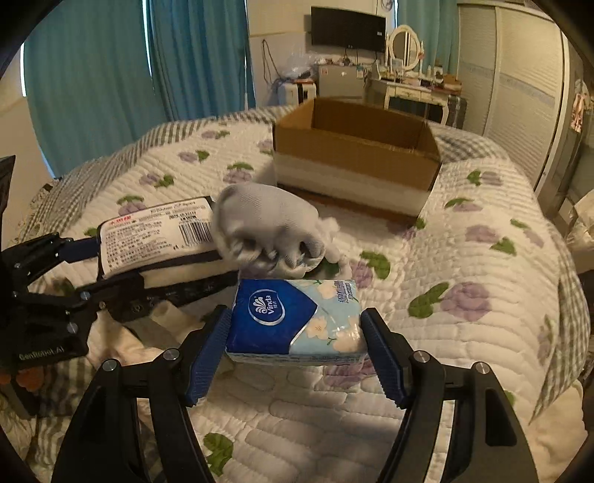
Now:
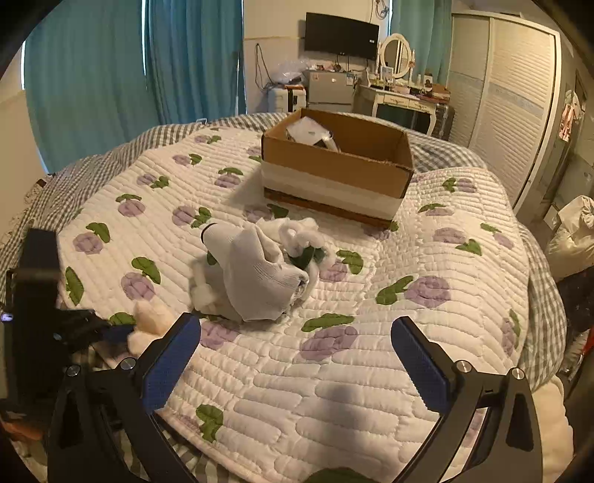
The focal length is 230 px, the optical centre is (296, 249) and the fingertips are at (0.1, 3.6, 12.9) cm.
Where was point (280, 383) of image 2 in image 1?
[299, 414]
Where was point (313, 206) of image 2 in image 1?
[333, 202]
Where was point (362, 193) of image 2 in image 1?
[386, 186]
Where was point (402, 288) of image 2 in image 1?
[437, 297]
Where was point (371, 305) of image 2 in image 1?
[404, 318]
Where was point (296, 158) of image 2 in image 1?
[313, 149]
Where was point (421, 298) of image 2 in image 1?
[460, 310]
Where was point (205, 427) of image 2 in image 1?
[212, 458]
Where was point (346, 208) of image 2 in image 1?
[369, 204]
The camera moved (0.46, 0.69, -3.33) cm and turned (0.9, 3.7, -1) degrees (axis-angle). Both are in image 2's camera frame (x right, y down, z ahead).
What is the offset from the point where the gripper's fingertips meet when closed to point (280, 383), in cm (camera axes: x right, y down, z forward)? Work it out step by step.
Match in image 1: (299, 414)
Lens distortion: too large to triangulate
Depth by eye ≈ 15.4 cm
Right of the camera ≈ -1.2 cm
Down from the camera ≈ 10.3 cm
From the fingertips = (right, down, depth) - fingertips = (-1.2, 10.3, 15.4) - (0.1, 3.6, 12.9) = (-1.3, 6.7, 2.5) cm
Would the fingertips close on that exact spot? no
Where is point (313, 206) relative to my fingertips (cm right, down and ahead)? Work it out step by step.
Match in image 1: (333, 202)
Lens distortion: small
Corrected for the turn = (333, 202) rotated by (-0.9, -3.7, 1) degrees = (319, 207)
Parallax in x = 319 - 313 = 6 px, too small to triangulate
Depth by eye ≈ 34.8 cm
Right of the camera ≈ 2.7 cm
Down from the camera ≈ -6.6 cm
From the fingertips = (right, down, depth) - fingertips = (2.7, -6.6, 34.8) - (0.1, 3.6, 12.9) = (2.6, -10.2, 21.9) cm
Would the fingertips close on that exact spot? no
